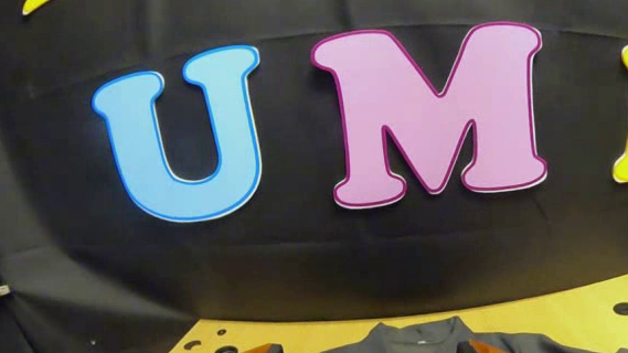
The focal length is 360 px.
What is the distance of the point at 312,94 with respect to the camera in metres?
0.543

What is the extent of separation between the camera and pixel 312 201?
1.944 ft

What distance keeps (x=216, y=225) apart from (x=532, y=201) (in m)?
0.569

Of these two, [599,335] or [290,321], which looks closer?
[599,335]

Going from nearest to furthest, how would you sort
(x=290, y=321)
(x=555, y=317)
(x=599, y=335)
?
(x=599, y=335)
(x=555, y=317)
(x=290, y=321)

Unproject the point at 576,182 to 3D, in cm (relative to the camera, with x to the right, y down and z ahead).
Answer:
(45.9, 0.6, 49.8)

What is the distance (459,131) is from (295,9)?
343 millimetres

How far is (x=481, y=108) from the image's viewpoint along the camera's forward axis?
0.494 m

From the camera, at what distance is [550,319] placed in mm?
530

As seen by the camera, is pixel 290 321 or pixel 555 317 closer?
pixel 555 317

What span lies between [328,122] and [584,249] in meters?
0.572

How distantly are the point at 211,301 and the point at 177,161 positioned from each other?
1.225 ft

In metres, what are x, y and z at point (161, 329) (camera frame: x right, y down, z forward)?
(-0.404, 0.428, 0.765)

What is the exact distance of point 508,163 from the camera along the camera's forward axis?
0.511 m

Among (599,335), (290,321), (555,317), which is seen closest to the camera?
(599,335)

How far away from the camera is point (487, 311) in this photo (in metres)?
0.622

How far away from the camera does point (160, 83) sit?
561 millimetres

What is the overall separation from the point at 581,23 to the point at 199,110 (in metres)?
0.670

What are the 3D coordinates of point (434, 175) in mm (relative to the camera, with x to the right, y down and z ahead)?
(191, -2, 540)

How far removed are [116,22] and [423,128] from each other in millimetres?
611

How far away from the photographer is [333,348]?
2.042ft

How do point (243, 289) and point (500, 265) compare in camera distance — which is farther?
point (243, 289)

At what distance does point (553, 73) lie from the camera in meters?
0.452
